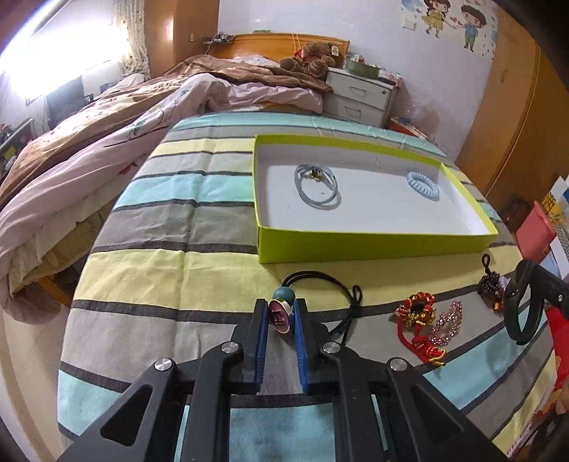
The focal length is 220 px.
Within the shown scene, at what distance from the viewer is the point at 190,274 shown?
0.454ft

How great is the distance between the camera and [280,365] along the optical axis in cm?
11.1

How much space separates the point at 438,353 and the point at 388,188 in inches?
7.45

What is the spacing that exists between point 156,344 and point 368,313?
138mm

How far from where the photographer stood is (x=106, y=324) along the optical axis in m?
0.10

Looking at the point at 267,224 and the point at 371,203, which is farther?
the point at 371,203

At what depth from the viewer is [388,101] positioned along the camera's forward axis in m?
0.92

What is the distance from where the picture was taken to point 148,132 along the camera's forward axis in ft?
1.43

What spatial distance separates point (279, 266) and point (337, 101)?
52.14 inches

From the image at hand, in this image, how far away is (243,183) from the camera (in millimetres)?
209

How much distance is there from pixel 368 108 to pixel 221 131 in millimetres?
1123

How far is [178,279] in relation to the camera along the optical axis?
134mm

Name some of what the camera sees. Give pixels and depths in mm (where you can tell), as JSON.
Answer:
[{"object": "pink rhinestone clip", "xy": [446, 325], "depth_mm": 129}, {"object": "black cord hair tie", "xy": [341, 302]}, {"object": "dark bead charm", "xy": [493, 284]}, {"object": "pale blue coil tie", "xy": [422, 186]}, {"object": "black wristband", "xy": [526, 302]}, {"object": "lime-green shallow box", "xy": [370, 245], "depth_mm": 146}]

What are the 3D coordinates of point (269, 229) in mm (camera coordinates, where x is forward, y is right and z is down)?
(127, -7, -11)

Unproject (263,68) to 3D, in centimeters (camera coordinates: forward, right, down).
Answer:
(99.8, -11.4, -110.2)

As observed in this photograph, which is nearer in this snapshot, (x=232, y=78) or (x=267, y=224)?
(x=267, y=224)

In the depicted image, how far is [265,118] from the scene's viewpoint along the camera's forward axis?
332mm

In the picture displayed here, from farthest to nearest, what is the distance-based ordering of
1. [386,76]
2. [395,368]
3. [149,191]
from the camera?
[386,76] → [149,191] → [395,368]
